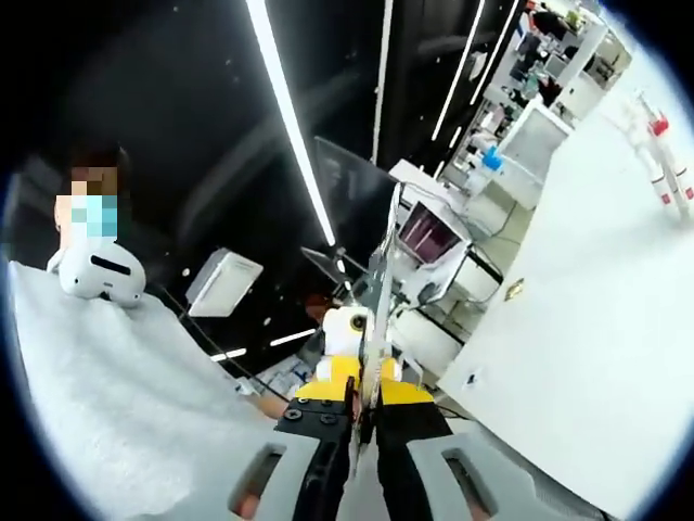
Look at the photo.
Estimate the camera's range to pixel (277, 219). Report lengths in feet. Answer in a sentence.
I'd estimate 9.6 feet.
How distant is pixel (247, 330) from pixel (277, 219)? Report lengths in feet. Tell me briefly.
Just about 8.1 feet.
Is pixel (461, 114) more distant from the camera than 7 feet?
Yes.
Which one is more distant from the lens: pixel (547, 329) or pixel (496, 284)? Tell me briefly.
Farther: pixel (496, 284)
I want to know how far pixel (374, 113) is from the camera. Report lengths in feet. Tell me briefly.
Depth: 9.3 feet.
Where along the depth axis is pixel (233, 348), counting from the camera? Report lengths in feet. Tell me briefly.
Somewhere near 13.2 feet.
